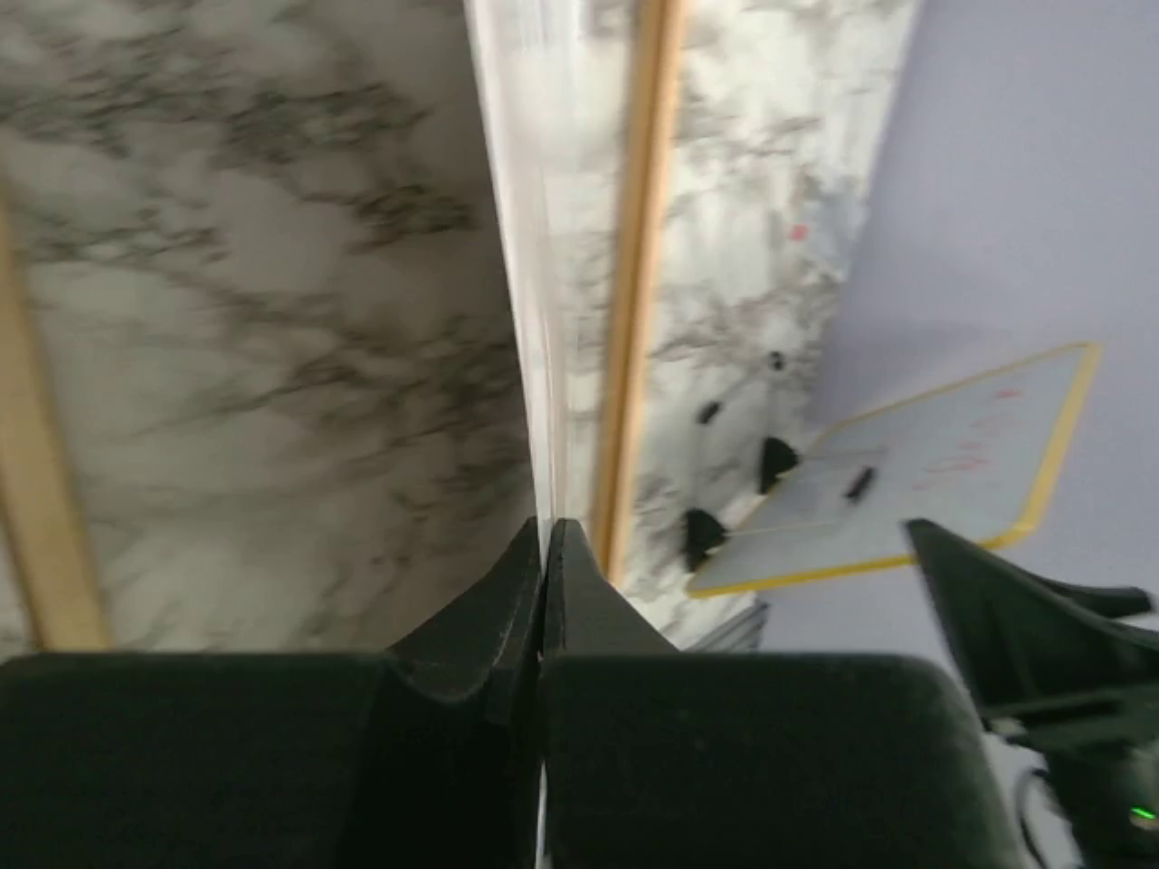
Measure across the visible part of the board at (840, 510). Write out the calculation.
Real size: about 28.8 cm
Edges: (714, 554), (1071, 432)
Size in the image = sqrt((1071 - 714)^2 + (554 - 432)^2) = 377 px
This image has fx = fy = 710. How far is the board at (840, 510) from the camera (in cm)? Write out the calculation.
Depth = focal length * real size / size in the image = 710 * 28.8 / 377 = 54.2 cm
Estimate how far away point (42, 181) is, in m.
0.199
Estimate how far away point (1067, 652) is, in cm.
29.5
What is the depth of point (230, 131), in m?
0.234
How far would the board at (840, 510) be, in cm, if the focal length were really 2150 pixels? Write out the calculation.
Depth = focal length * real size / size in the image = 2150 * 28.8 / 377 = 164.2 cm
